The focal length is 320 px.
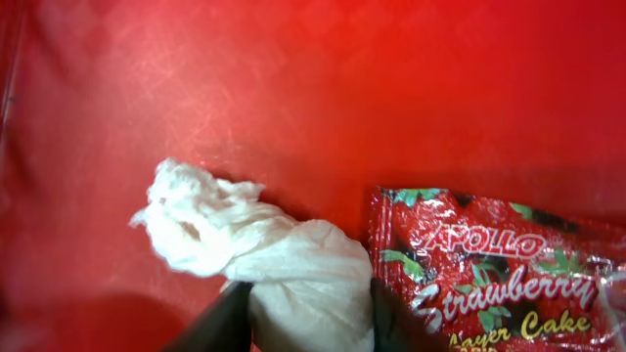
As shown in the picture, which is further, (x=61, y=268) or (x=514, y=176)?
(x=61, y=268)

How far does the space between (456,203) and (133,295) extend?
121mm

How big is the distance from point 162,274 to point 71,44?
0.334 ft

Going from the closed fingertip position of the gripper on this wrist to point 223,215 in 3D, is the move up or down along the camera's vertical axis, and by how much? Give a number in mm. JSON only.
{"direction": "up", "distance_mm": 23}

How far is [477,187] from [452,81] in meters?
0.037

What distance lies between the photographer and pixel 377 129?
11.0 cm

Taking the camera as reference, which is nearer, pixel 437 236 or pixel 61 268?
pixel 437 236

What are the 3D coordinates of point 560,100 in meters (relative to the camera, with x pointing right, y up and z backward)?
(0.082, 0.024, -0.103)

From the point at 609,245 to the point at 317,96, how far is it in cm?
10.2

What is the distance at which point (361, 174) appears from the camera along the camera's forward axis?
11.0 cm

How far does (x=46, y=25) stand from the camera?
0.132 meters

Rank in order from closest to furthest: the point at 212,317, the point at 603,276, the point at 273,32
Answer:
1. the point at 212,317
2. the point at 603,276
3. the point at 273,32

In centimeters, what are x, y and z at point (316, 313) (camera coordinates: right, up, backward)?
(0.2, -3.5, -7.9)

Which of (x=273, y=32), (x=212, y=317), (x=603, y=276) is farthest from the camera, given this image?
(x=273, y=32)

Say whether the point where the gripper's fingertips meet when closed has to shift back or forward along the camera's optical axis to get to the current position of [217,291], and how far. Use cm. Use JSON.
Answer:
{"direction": "forward", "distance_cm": 2.0}

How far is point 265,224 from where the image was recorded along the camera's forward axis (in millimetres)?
89

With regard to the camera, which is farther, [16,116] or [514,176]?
[16,116]

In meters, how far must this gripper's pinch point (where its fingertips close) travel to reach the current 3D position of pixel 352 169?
0.043

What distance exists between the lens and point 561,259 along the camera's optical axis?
9.4cm

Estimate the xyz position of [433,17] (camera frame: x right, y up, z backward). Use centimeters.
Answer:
(4.3, 5.5, -11.0)

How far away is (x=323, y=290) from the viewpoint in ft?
0.267

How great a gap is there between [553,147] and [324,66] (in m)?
0.081

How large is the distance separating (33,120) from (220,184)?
0.306 ft

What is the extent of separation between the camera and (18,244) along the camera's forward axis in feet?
0.420

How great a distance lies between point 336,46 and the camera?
114 mm

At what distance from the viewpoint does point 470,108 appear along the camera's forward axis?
0.106 metres

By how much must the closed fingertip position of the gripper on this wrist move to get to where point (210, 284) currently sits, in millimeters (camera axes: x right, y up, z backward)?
(-36, -5, -21)
